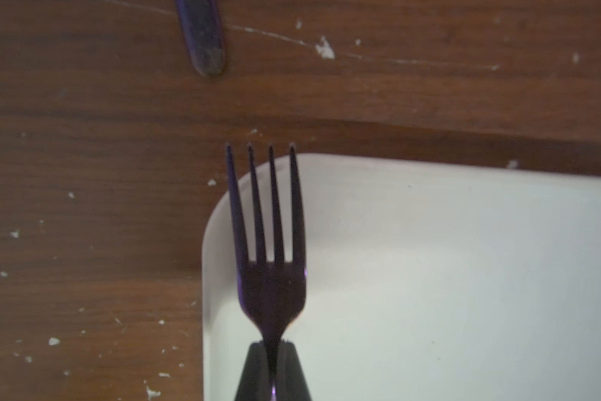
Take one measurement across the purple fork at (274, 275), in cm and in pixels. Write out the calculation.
Physical size ≈ 2.4 cm
Edges: (237, 279), (305, 272)
Apparent size = √((305 - 237)² + (279 - 272)²) = 68 px
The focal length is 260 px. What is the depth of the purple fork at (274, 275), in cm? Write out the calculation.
Distance = focal length · physical size / apparent size = 260 · 2.4 / 68 = 9.2 cm
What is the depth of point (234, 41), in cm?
8.4
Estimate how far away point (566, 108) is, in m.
0.102
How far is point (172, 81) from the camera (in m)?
0.086
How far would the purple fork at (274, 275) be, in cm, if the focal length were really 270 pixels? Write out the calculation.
Distance = focal length · physical size / apparent size = 270 · 2.4 / 68 = 9.5 cm
